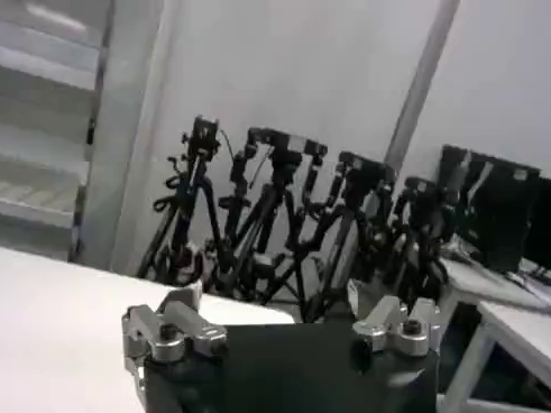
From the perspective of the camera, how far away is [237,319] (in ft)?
2.032

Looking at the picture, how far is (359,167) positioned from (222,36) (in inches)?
29.40

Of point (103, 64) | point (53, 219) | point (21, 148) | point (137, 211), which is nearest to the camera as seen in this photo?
point (103, 64)

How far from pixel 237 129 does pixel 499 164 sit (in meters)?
0.989

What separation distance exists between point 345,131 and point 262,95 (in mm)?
392

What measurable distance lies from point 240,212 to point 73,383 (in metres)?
0.809

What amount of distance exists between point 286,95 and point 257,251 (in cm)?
67.2

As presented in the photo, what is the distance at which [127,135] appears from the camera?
1.172m

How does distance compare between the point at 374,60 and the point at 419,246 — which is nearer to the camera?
the point at 419,246

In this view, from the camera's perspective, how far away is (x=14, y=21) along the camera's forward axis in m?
1.186

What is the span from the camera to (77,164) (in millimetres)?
1305

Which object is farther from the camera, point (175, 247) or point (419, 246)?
point (419, 246)

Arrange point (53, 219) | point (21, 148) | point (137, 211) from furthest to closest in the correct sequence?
point (137, 211)
point (21, 148)
point (53, 219)

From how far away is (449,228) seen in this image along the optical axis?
1.223 m

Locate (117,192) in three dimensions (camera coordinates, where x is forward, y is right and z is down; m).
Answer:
(1.217, -0.523, -0.046)

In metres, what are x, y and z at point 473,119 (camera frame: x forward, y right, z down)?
(1.684, 0.888, -0.390)

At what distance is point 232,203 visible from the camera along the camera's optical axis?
1.120 metres

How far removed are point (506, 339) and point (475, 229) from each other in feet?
1.810

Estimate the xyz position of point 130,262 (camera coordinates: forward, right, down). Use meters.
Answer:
(1.535, -0.605, 0.232)

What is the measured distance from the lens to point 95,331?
0.489 metres

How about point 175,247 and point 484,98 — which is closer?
point 175,247

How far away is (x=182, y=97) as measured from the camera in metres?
1.456

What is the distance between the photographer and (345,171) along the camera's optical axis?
53.91 inches
